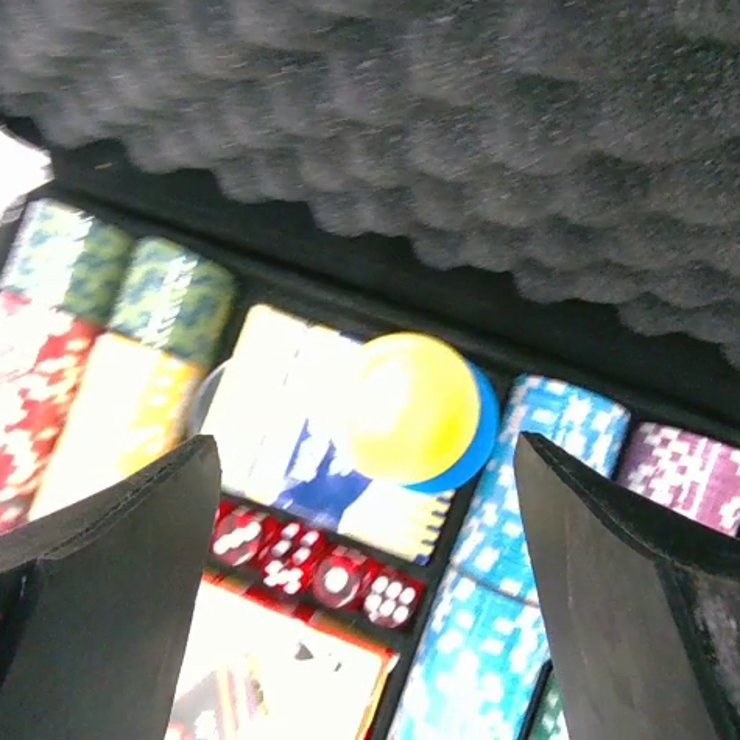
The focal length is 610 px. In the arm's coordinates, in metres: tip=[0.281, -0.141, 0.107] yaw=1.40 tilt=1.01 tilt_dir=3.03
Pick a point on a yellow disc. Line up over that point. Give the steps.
Yellow disc: at (410, 396)
Going straight down, the gripper lands at: (389, 450)
Gap right in the image ≈ 0.007 m
Gap up in the image ≈ 0.017 m
Image right, in the arm's axes = (cos(yaw), sin(yaw)) = (cos(1.40), sin(1.40)) = (0.170, 0.985)
Image up, in the arm's axes = (-sin(yaw), cos(yaw)) = (-0.985, 0.170)
Move = gap right × image right + gap up × image up = 0.007 × (0.170, 0.985) + 0.017 × (-0.985, 0.170) = (-0.016, 0.010) m
New position = tip + move = (0.281, -0.141) + (-0.016, 0.010) = (0.265, -0.131) m
Distance to move = √((-0.016)² + 0.010²) = 0.019 m
Lined up to begin with (within 0.02 m)? 0.019 < 0.02, so yes
